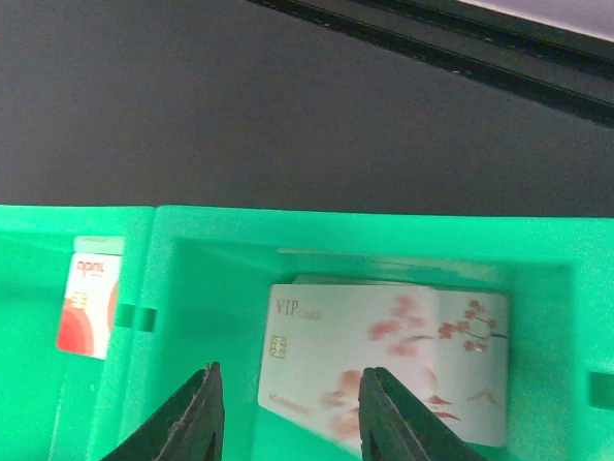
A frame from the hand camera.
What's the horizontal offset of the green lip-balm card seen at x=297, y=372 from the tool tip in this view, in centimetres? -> I don't see a green lip-balm card.
Find the white flowered VIP card. Give the pixel, then the depth in centimetres. -> x=387, y=352, 16.1cm
